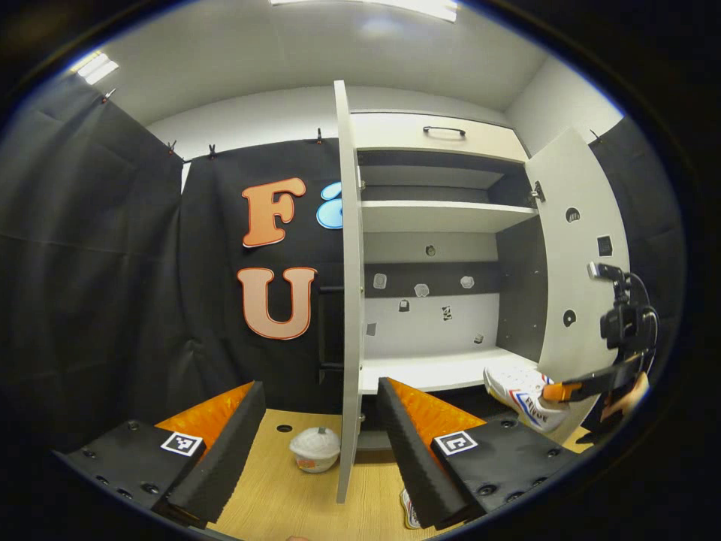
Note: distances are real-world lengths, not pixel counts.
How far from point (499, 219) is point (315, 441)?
0.830 meters

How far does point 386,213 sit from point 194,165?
3.234 ft

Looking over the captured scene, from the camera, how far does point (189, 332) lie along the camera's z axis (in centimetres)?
75.7

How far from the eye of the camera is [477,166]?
1.773 feet

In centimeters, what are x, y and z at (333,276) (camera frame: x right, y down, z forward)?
(-9.6, 2.3, 84.0)

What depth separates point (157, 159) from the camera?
2.082 feet

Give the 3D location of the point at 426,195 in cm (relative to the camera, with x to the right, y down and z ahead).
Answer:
(22.1, -27.1, 72.9)

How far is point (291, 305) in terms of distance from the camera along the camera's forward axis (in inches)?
33.06

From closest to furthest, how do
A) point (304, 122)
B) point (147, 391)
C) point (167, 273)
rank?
point (147, 391)
point (167, 273)
point (304, 122)

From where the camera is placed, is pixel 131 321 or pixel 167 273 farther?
pixel 167 273

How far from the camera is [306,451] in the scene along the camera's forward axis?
0.462 meters

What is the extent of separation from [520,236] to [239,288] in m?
0.993

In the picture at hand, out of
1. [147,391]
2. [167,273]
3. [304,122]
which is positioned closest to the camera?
[147,391]

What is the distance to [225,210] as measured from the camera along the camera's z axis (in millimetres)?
845

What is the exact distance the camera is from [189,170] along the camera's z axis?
2.745 ft

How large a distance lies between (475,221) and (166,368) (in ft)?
3.731

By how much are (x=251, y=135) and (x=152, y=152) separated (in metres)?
0.610

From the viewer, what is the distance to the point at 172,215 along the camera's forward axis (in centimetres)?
77.5

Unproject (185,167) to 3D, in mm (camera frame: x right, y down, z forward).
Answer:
(-841, -604, 858)

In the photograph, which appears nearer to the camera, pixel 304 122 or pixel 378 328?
pixel 378 328

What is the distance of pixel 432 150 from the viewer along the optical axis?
0.494m

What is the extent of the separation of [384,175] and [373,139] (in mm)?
166

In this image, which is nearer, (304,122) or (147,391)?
(147,391)
